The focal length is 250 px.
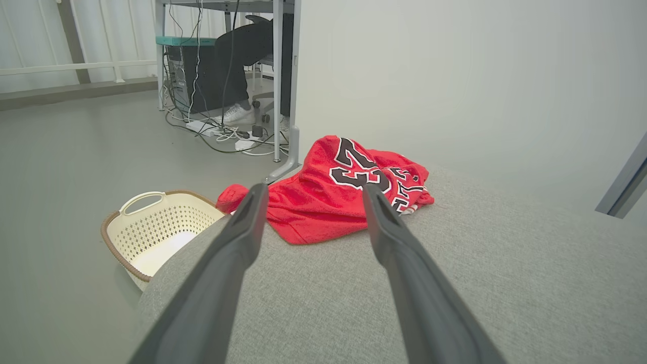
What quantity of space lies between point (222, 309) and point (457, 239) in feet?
0.97

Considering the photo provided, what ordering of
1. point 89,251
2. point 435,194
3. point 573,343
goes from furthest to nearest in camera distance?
point 89,251 → point 435,194 → point 573,343

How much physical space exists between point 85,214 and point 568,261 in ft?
4.43

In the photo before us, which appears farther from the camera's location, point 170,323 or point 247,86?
point 247,86

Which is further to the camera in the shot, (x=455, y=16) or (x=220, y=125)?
(x=220, y=125)

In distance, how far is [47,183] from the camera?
106.8 centimetres

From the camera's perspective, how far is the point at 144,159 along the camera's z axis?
1.28 meters

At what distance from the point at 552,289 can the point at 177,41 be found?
2.02 m

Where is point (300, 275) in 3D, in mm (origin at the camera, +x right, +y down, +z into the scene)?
(-22, 100, 245)

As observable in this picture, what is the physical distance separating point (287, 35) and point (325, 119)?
44.4 cm

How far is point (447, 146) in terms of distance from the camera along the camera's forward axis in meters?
0.75

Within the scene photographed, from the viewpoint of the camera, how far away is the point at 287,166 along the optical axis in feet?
3.56

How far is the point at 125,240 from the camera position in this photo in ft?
2.11

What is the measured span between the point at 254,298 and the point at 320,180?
0.504ft

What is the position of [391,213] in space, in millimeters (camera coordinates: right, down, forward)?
(24, 13, 85)

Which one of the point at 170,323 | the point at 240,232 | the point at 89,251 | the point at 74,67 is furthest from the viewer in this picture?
the point at 74,67

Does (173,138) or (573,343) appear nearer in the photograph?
(573,343)

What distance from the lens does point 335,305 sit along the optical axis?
0.725 feet

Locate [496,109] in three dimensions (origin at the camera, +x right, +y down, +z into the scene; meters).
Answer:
(0.469, -0.178, 0.653)

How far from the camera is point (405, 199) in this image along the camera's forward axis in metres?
0.30

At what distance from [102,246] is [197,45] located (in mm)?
1335

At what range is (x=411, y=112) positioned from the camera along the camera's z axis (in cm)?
77.4

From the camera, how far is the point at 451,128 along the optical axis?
729 millimetres
